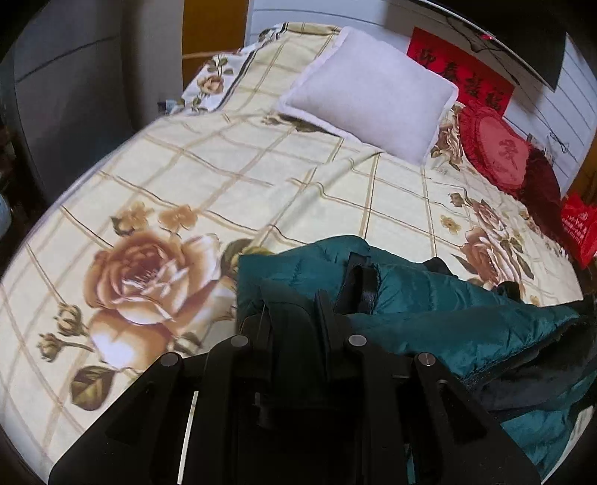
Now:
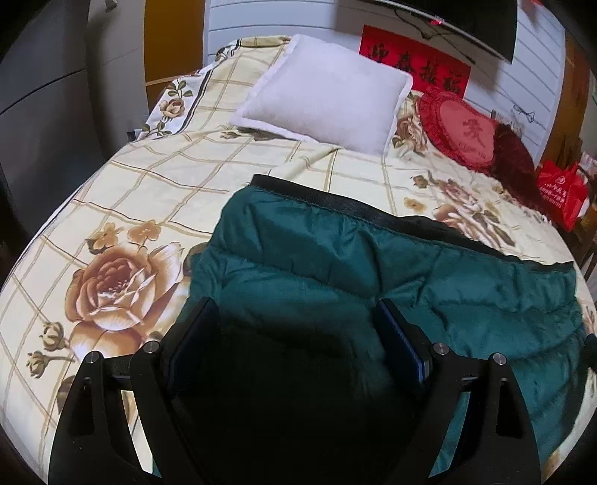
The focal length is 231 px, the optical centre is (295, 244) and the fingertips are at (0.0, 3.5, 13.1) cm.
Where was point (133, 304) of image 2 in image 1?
[163, 298]
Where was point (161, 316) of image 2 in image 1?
[196, 316]
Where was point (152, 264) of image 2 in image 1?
[186, 256]
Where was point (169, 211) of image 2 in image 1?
[206, 197]
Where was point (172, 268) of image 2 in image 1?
[208, 262]
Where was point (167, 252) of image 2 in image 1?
[203, 244]
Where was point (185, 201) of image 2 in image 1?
[224, 189]
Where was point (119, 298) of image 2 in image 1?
[147, 289]
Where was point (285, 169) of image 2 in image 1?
[331, 170]
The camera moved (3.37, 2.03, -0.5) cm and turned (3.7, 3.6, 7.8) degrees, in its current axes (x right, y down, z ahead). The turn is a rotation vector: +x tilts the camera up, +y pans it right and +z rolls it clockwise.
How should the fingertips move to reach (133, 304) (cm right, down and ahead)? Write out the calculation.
In image 1: (163, 298)
Lens distortion: too large to triangulate
Depth ≈ 18.4 cm
Right of the camera ≈ -16.3 cm
Down from the camera ≈ 6.1 cm
From the fingertips = (right, down, depth) - fingertips = (-16.3, 6.1, 18.4) - (0.0, 3.5, 13.1) = (-16.3, 2.6, 5.3) cm
If I closed now, would that point be between the fingertips? no
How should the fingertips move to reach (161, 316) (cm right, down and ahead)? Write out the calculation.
In image 1: (196, 316)
Lens distortion: too large to triangulate
Depth ≈ 17.4 cm
Right of the camera ≈ -12.1 cm
Down from the camera ≈ 6.4 cm
From the fingertips = (right, down, depth) - fingertips = (-12.1, 6.4, 17.4) - (0.0, 3.5, 13.1) = (-12.1, 2.9, 4.3) cm
If I closed now, would that point be between the fingertips? no
